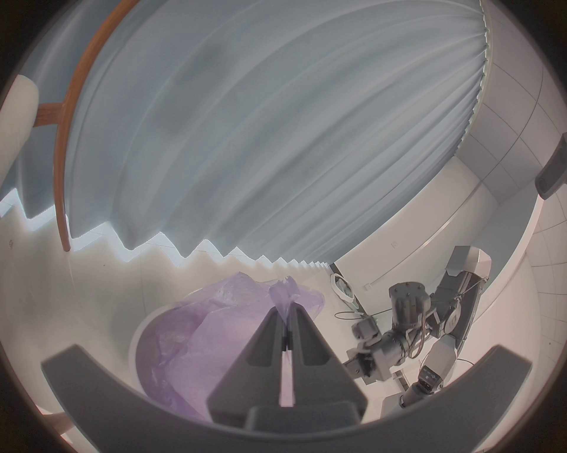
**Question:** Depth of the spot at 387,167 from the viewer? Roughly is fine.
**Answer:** Approximately 30 inches.

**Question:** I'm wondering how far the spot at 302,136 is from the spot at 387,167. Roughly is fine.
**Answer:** Approximately 27 inches.

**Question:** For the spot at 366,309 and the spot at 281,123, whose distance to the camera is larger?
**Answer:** The spot at 366,309.

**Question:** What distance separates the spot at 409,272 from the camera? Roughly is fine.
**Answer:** Approximately 71 inches.

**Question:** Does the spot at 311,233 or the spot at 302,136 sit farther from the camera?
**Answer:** The spot at 311,233.

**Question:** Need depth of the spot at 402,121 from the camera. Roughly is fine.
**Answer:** Approximately 20 inches.

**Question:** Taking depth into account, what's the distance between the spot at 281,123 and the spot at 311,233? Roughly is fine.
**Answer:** Approximately 28 inches.

